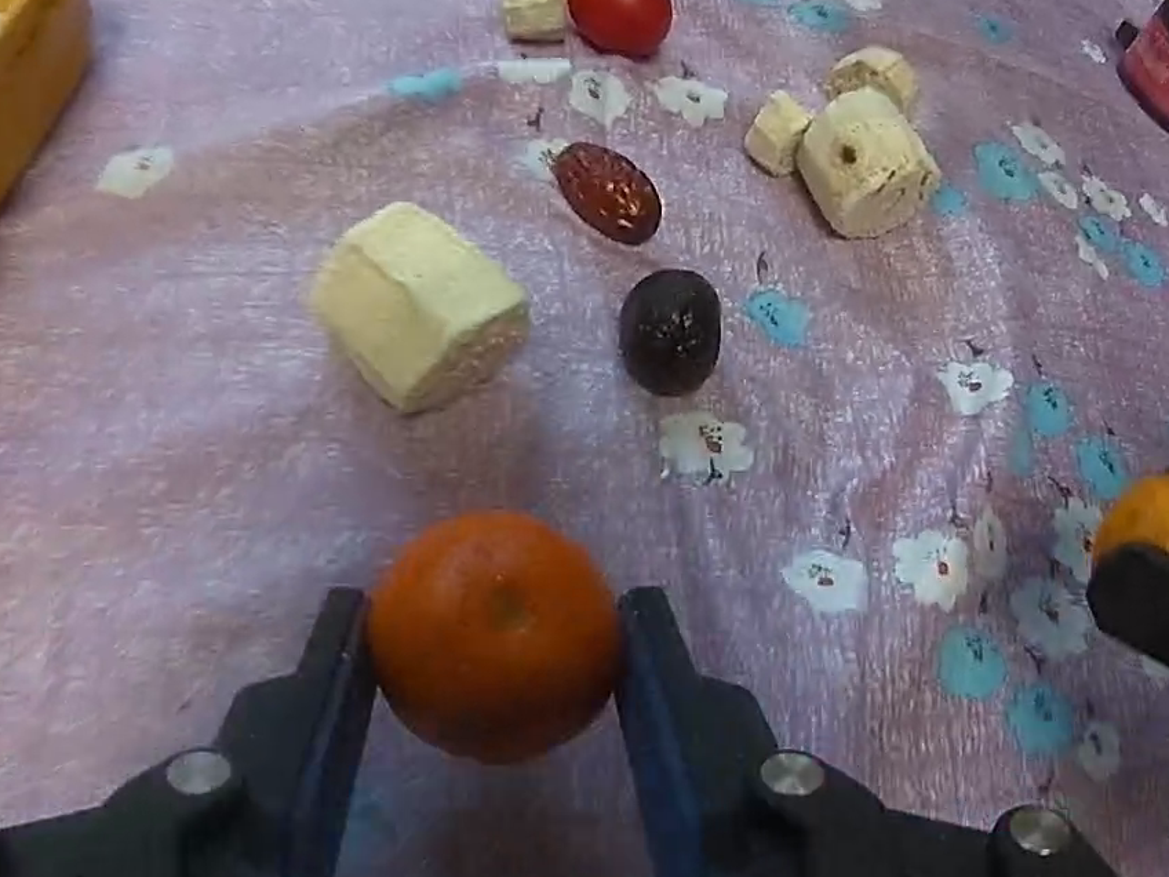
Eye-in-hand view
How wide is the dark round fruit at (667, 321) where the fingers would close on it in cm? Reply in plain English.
The span of the dark round fruit at (667, 321) from edge to edge is 2.1 cm.

